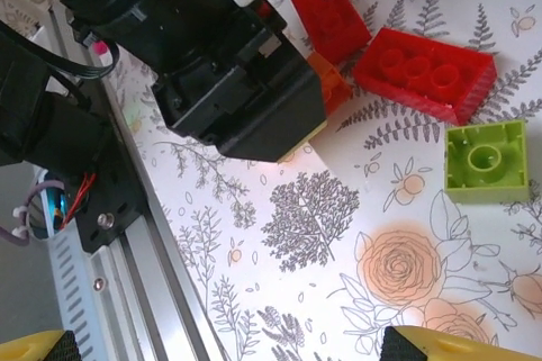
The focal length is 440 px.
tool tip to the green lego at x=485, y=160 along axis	4.4 in
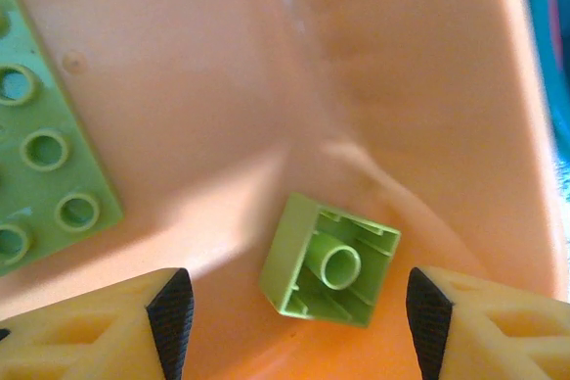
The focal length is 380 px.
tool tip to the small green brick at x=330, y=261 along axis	0.7 in
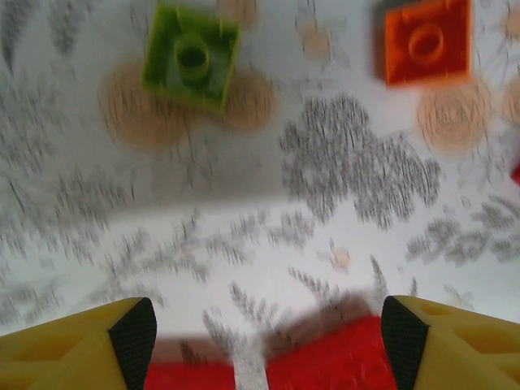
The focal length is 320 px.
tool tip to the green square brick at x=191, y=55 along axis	2.4 in
